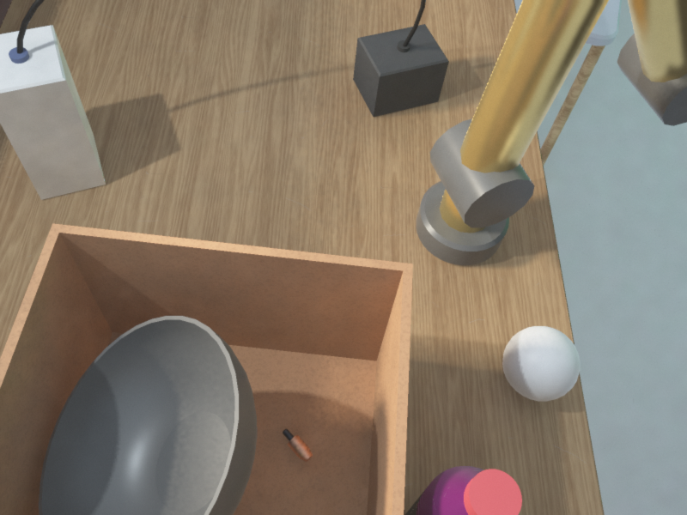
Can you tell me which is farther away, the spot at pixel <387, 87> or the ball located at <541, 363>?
The spot at pixel <387, 87>
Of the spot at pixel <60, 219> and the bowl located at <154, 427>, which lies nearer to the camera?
The bowl located at <154, 427>
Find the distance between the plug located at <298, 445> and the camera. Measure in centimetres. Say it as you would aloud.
Fifty-six centimetres
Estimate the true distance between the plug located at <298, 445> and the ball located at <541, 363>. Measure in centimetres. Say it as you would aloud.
Twenty-two centimetres
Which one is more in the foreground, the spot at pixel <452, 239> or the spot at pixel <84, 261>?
The spot at pixel <84, 261>
